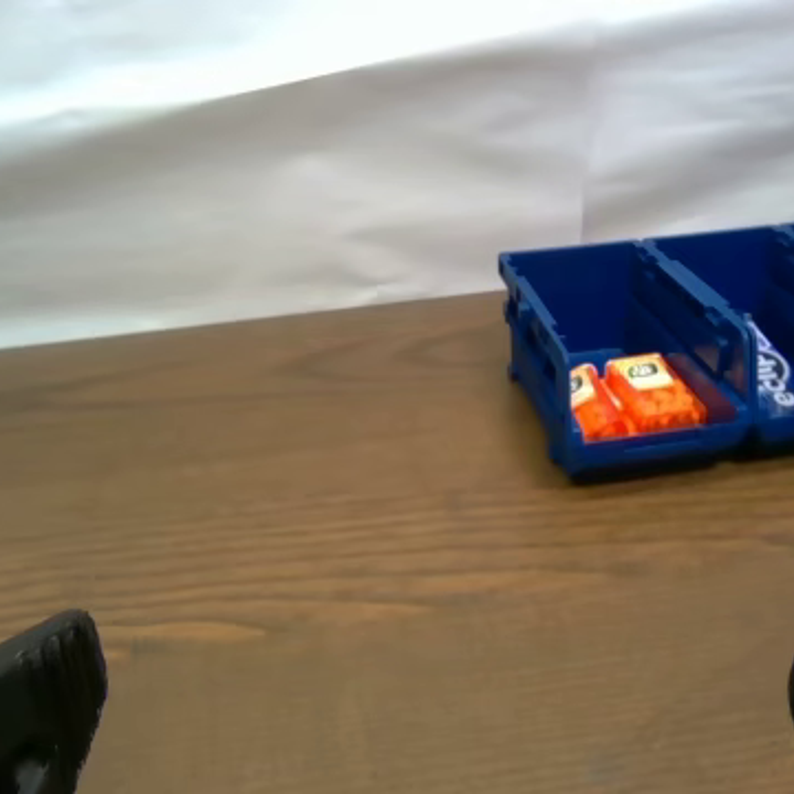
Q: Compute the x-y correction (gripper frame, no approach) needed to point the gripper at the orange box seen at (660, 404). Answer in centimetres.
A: Right 10.8 cm; down 10.7 cm.
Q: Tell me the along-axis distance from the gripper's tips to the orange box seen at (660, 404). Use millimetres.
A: Approx. 292 mm.
